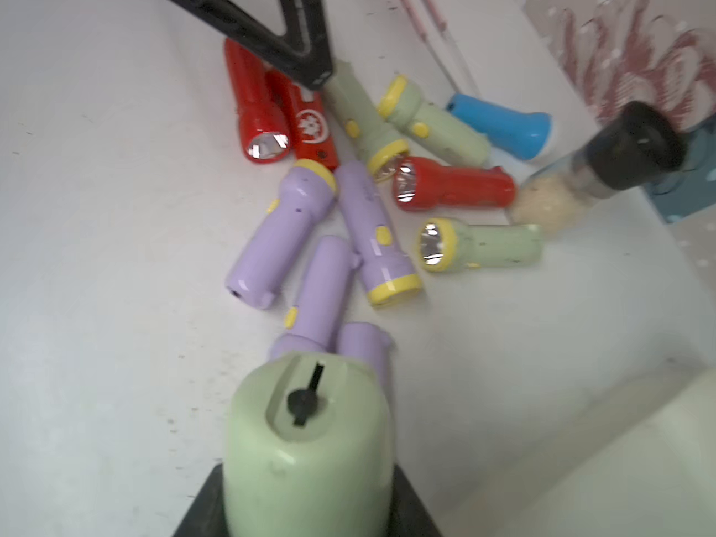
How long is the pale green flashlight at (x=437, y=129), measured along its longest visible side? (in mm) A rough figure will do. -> 122 mm
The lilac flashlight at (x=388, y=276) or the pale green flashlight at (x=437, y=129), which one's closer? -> the lilac flashlight
